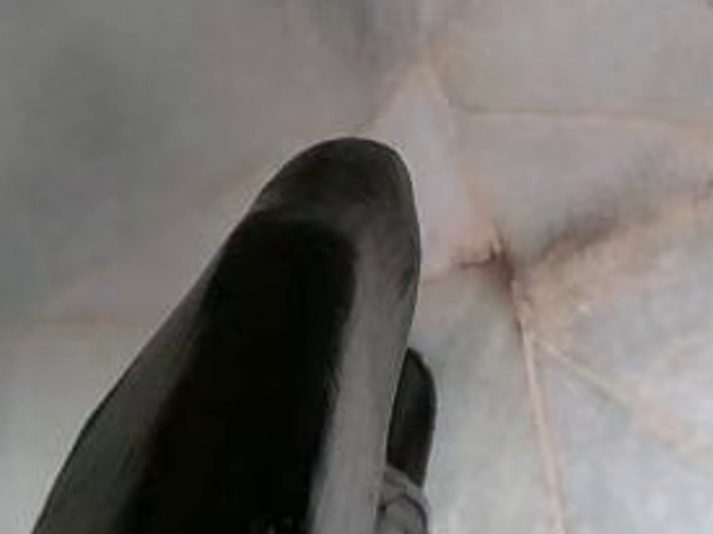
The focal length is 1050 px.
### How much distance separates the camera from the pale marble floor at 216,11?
668 mm from the camera.

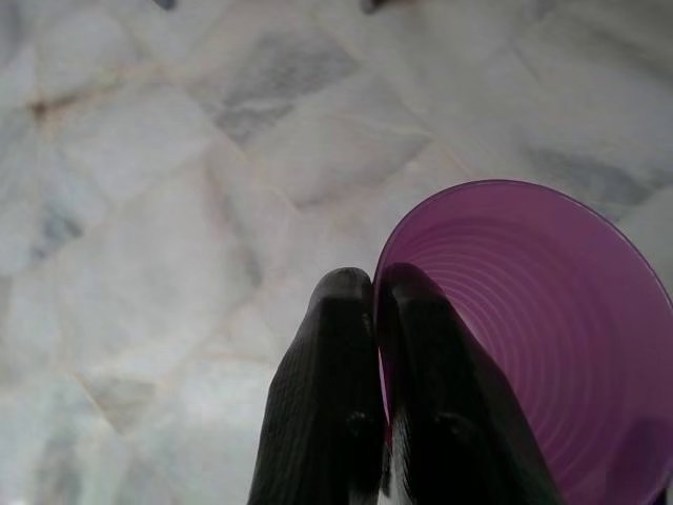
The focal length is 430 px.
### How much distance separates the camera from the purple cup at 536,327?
129 mm from the camera.

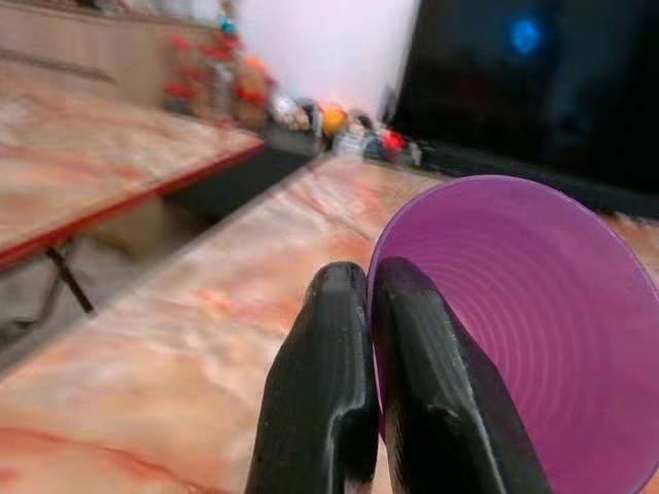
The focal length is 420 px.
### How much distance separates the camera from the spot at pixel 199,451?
255 mm from the camera.

